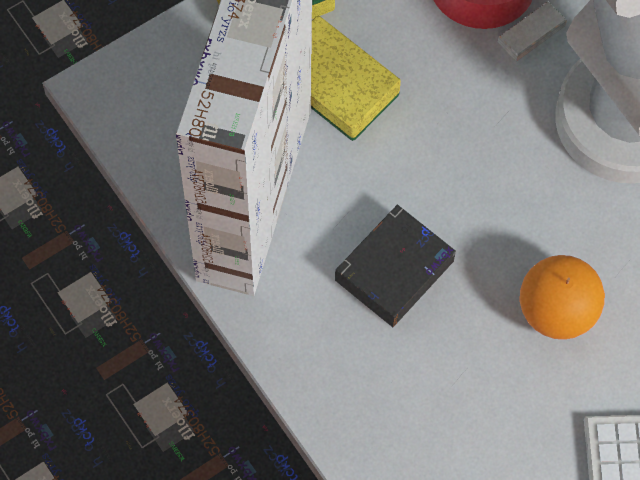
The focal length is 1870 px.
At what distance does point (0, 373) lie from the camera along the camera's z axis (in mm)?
2479

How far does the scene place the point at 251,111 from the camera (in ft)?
4.933

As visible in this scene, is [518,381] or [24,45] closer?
[518,381]

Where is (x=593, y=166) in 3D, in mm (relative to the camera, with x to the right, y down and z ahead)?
(266, -71, 1822)

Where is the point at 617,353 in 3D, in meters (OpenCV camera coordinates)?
(0.281, 0.107, 1.767)

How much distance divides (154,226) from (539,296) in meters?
0.379

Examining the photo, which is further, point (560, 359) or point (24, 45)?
point (24, 45)

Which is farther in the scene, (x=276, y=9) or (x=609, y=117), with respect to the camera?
(x=609, y=117)

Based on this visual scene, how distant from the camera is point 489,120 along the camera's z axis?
186.1 centimetres

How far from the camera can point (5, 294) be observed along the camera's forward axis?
2.523m

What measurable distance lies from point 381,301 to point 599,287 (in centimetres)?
20.2

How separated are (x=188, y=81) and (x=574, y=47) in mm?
391

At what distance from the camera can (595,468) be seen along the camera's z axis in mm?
1709

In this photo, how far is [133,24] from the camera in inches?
105.73

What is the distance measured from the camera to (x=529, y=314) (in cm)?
173.3

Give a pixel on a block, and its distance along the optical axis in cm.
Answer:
[532, 31], 188.4 cm

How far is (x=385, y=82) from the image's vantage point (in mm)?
1842

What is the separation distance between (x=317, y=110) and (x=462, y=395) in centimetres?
32.4
